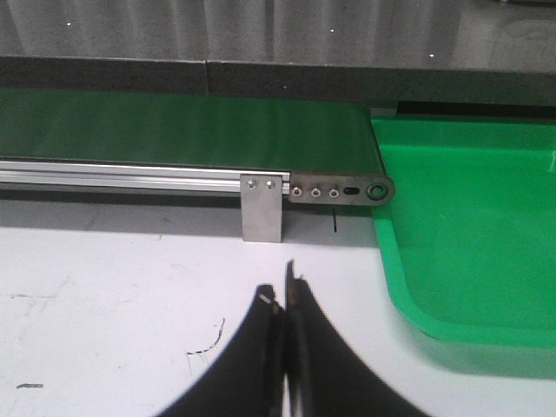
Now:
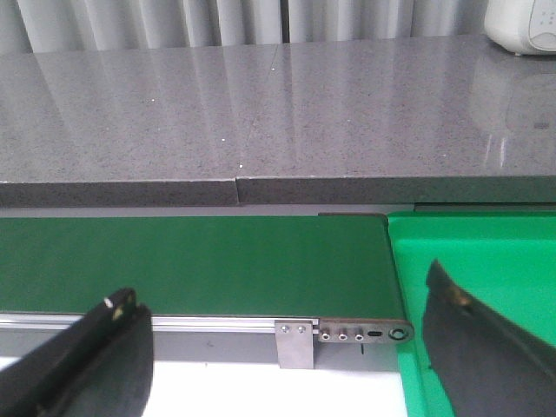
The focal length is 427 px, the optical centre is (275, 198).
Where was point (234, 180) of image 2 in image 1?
[205, 63]
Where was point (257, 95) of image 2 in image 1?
[236, 12]
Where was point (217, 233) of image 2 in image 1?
[182, 107]
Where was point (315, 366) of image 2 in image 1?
[283, 239]
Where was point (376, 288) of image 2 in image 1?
[355, 153]
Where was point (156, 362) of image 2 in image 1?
[103, 233]
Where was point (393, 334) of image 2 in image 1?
[371, 192]
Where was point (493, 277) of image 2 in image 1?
[476, 176]
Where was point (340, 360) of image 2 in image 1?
[311, 236]
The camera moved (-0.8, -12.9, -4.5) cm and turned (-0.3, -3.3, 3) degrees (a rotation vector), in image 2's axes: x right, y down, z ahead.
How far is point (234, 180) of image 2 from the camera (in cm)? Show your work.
In image 1: (205, 63)
Lens distortion: small
With the camera's turn undone = (205, 63) rotated by (0.3, 3.3, -3) degrees = (223, 65)
Parallax in y = 65 − 180 = -115 px
Pixels from centre = 65 − 198 = -133 px
Depth = (focal length × move down − pixels from centre × move ahead) / parallax = (427 × (-12.9) − (-133) × (-4.5)) / (-115) = (-5508.3 − 598.5) / (-115) = -6106.8 / (-115) = 53.1 cm
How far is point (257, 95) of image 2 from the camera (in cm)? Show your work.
In image 1: (236, 12)
Lens distortion: small
With the camera's turn undone = (236, 12) rotated by (0.3, 3.3, -3) degrees = (251, 12)
Parallax in y = 12 − 95 = -83 px
Pixels from centre = 12 − 198 = -186 px
Depth = (focal length × move down − pixels from centre × move ahead) / parallax = (427 × (-12.9) − (-186) × (-4.5)) / (-83) = (-5508.3 − 837) / (-83) = -6345.3 / (-83) = 76.4 cm
